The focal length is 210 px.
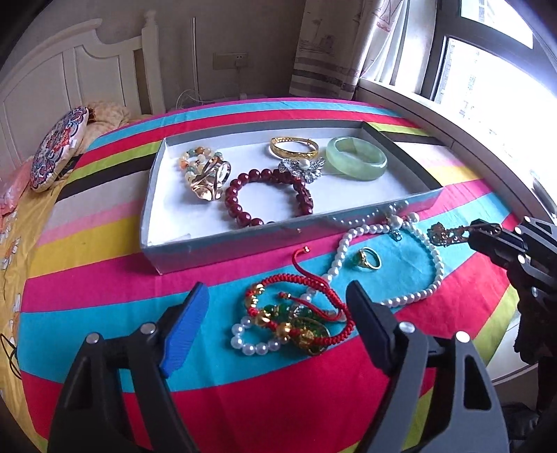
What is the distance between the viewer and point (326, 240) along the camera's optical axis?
165mm

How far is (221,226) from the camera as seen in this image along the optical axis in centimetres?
16.6

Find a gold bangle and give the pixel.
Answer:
(294, 148)

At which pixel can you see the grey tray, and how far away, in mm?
[243,244], 138 mm

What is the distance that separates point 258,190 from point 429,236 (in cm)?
16.6

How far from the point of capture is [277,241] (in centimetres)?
14.8

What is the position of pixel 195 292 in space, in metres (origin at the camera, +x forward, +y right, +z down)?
(0.101, -0.042, 0.032)

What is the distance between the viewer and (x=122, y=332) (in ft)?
0.340

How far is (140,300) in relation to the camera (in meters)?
0.121

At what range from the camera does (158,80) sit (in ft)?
2.257

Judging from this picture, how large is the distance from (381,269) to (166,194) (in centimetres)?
20.3

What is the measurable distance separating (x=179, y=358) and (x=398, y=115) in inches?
26.74

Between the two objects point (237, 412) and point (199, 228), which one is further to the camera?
point (199, 228)

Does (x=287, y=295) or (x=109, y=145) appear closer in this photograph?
(x=287, y=295)

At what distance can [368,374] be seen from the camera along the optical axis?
0.100 m

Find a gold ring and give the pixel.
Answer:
(369,260)

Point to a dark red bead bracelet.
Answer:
[268,196]

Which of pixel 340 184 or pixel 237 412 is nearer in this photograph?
pixel 237 412

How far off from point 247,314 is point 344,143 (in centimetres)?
23.3

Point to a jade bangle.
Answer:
(356, 159)

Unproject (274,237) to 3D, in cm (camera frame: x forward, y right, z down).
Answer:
(14.3, -0.2, 0.5)

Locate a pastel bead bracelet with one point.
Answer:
(198, 161)

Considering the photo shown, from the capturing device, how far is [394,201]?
0.161 metres
